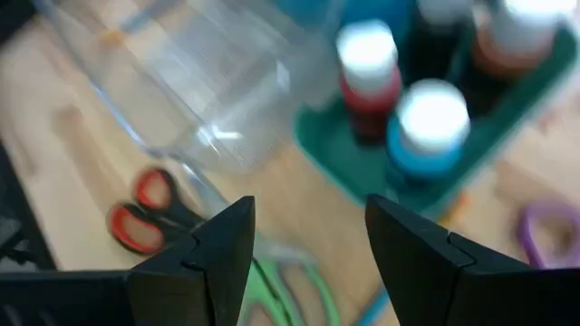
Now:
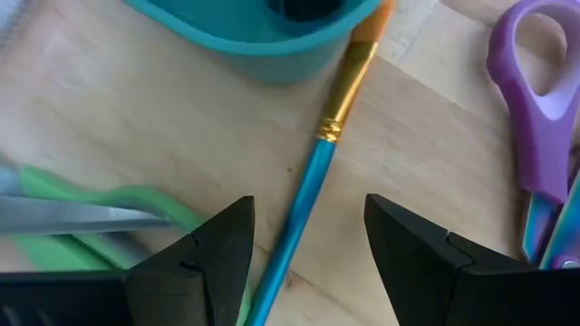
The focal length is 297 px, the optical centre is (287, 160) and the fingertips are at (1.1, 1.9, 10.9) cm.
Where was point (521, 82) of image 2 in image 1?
[531, 243]
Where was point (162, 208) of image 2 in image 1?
[303, 262]
